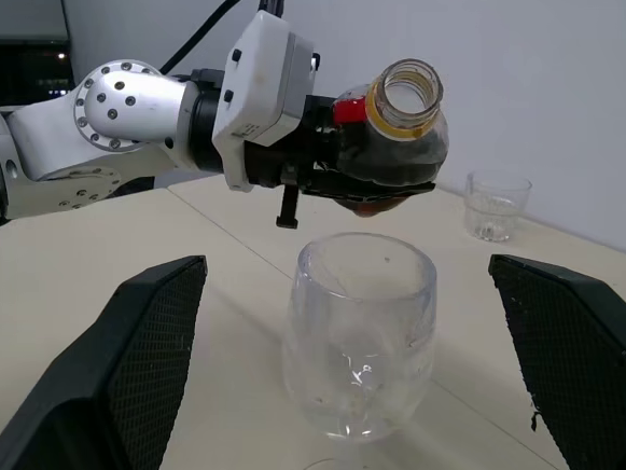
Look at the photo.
How far back from the lens is the point at column 464, row 224?
Answer:
25.2 in
Locate a tilted bottle and estimate the distance from the camera (inches).
Answer:
column 389, row 132, 7.3 in
